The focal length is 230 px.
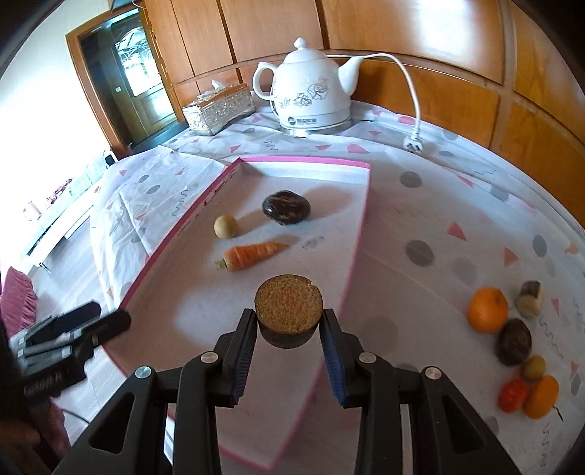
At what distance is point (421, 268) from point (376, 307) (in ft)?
0.192

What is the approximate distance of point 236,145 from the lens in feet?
1.321

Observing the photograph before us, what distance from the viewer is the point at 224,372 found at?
0.071 m

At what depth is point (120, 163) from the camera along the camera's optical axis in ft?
1.595

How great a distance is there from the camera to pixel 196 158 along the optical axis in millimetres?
402

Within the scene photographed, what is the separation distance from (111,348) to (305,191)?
0.275 meters

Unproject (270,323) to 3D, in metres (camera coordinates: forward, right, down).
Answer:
(0.105, -0.008, 0.033)

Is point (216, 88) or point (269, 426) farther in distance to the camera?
point (216, 88)

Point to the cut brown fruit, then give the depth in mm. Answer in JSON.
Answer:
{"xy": [288, 311], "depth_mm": 110}

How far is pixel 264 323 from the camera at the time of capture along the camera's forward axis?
105mm

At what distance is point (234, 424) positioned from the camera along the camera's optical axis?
12.3 centimetres

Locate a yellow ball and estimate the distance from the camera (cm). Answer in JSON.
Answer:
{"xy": [226, 227], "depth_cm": 22.0}

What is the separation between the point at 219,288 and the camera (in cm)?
19.8

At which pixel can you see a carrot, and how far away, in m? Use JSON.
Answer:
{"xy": [252, 254], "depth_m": 0.198}

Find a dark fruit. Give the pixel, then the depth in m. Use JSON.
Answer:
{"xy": [286, 207], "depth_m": 0.209}

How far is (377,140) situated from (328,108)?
10.0cm

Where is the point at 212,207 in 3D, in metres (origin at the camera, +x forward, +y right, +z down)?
(0.267, -0.093, -0.059)

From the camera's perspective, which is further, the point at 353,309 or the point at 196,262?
the point at 196,262

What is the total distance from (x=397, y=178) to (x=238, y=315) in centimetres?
24.6

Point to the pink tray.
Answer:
(358, 227)

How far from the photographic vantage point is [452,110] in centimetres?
25.8

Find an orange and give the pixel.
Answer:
(488,310)
